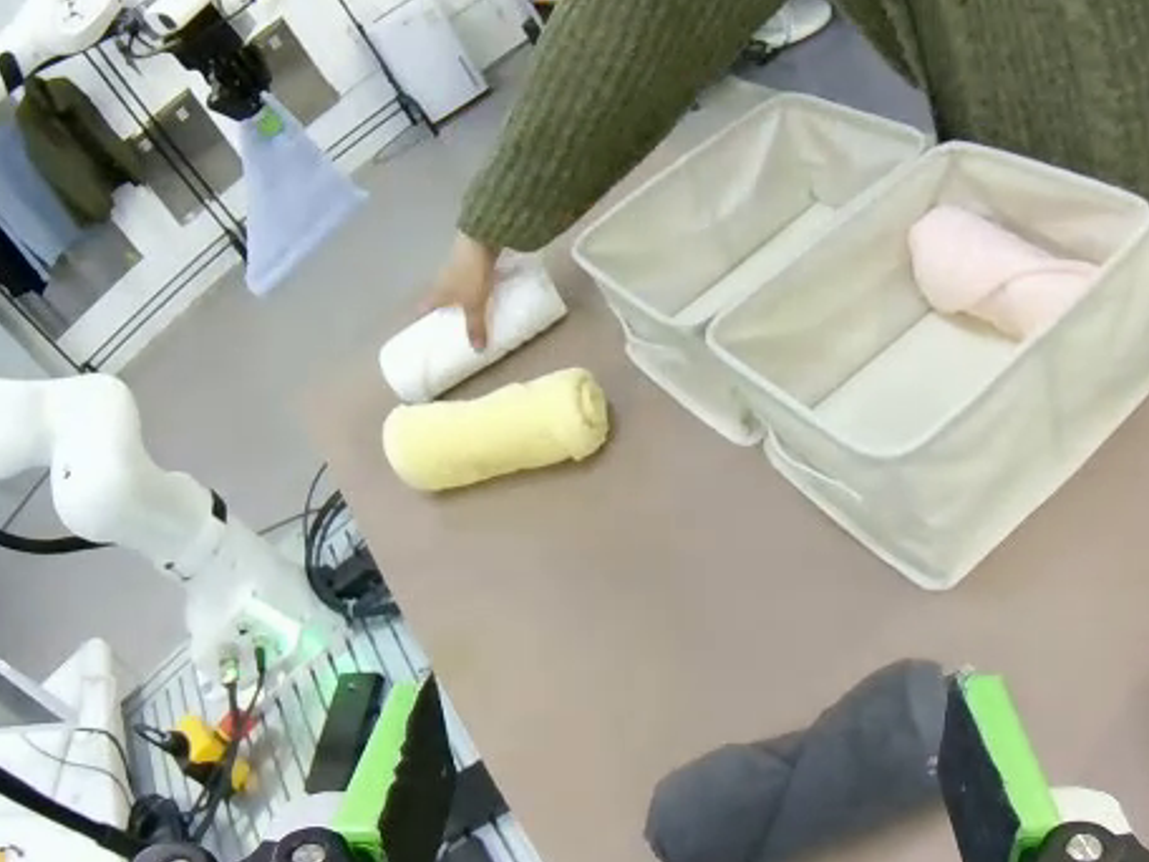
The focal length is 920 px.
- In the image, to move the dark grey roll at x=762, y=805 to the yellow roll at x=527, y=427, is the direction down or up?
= up
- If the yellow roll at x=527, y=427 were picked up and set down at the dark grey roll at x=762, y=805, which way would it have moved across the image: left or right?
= right
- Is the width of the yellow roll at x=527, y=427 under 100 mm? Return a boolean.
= true
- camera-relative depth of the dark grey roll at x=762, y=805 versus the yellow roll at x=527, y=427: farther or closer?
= closer
